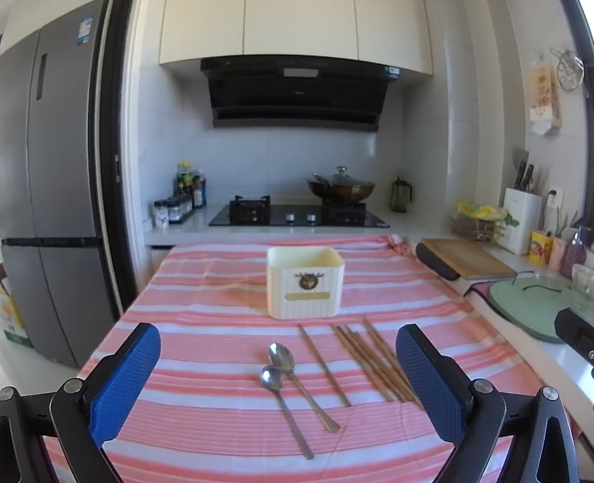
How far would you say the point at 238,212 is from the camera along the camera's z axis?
3.968 ft

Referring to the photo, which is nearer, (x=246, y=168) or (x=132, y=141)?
(x=132, y=141)

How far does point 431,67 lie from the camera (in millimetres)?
1036

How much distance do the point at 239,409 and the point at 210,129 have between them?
1425 mm

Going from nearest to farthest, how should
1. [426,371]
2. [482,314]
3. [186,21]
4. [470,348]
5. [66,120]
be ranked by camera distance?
[426,371] < [470,348] < [482,314] < [66,120] < [186,21]

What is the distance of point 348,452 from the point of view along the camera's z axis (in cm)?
28.2

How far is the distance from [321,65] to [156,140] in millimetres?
782

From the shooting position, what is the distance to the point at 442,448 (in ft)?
0.867

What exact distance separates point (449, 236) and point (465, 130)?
19.32 inches

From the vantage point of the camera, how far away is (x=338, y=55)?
3.297 feet

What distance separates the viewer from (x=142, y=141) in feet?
2.980

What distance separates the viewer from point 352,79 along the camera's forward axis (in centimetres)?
115.6

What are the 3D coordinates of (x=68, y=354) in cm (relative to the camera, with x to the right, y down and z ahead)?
(-125.9, 63.0, 107.1)

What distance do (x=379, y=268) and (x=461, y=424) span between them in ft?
2.728

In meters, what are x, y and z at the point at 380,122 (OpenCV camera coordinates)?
(0.492, -0.686, 1.466)

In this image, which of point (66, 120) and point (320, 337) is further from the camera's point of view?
point (66, 120)

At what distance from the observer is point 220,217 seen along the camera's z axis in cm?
119.7

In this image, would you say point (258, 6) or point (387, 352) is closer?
point (387, 352)

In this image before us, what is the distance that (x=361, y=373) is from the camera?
1.426ft

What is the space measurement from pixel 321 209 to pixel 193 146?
0.786 m

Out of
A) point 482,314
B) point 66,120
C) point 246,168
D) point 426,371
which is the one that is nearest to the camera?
point 426,371

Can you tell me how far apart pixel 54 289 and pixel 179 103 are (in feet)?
3.813

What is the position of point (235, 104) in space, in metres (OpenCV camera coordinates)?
(-0.296, -0.685, 1.250)
